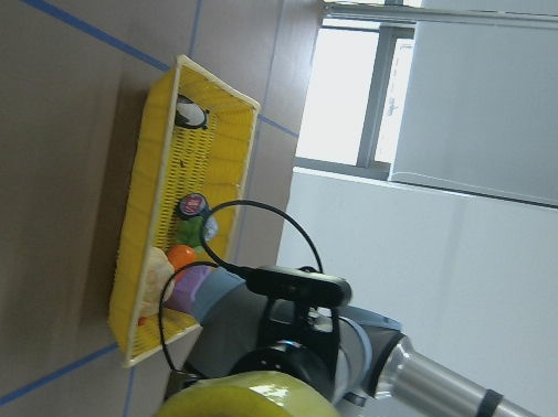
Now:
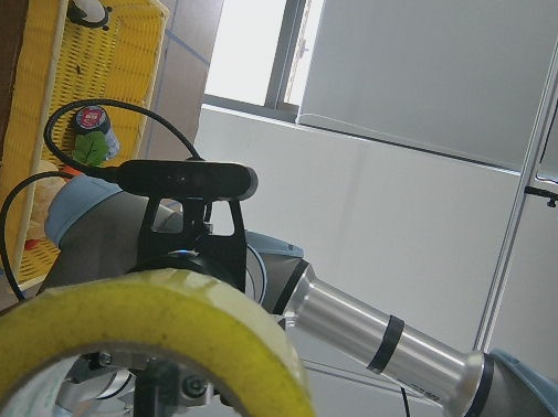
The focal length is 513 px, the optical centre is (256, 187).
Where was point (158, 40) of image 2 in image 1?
[250, 130]
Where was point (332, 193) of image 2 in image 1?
[429, 252]
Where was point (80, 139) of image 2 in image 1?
[183, 224]
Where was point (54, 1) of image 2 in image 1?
[163, 117]
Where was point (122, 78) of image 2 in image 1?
[218, 166]
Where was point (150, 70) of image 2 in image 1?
[243, 157]
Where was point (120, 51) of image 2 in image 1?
[217, 142]
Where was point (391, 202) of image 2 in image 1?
[495, 261]
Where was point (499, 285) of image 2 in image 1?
out of view
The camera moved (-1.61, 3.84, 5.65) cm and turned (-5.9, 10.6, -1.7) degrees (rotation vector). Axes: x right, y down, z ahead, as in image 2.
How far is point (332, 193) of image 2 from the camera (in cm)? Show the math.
In image 1: (429, 252)
Lens distortion: small
Without the rotation = (429, 252) rotated by (5.9, -10.6, 1.7) degrees = (326, 201)
Parallax in y = 201 − 193 = 8 px, too small to triangulate
Depth ≈ 239.5 cm
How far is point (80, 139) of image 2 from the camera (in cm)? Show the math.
In image 1: (183, 224)
Lens distortion: small
Without the rotation = (183, 224) rotated by (5.9, -10.6, 1.7) degrees = (82, 168)
Parallax in y = 168 − 139 = 29 px
Pixels from centre = 168 − 187 = -19 px
Depth = (focal length × move down − pixels from centre × move ahead) / parallax = (513 × 3.84 − (-19) × 5.65) / 29 = (1969.92 − (-107.35)) / 29 = 2077.27 / 29 = 71.6 cm
